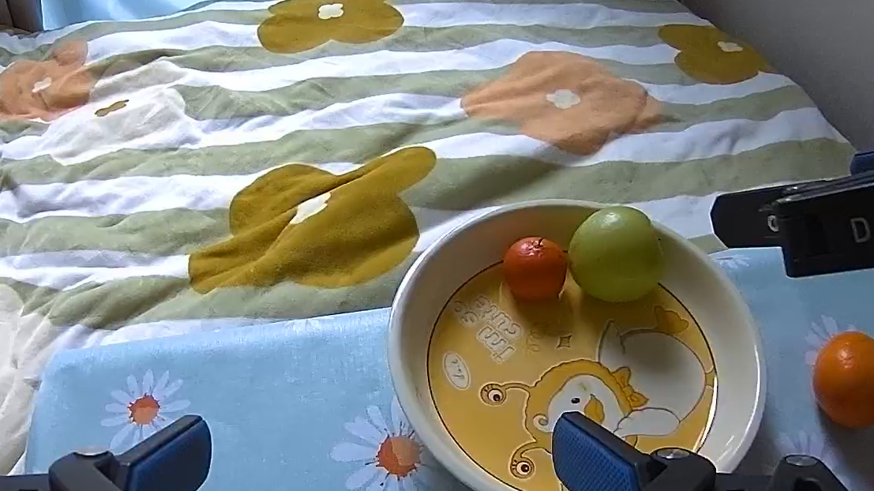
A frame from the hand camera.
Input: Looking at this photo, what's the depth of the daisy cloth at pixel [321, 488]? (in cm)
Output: 27.5
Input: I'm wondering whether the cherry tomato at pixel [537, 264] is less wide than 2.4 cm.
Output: No.
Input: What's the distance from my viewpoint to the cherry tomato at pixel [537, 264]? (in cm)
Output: 31.7
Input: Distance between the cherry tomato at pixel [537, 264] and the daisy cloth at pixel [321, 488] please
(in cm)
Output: 16.5
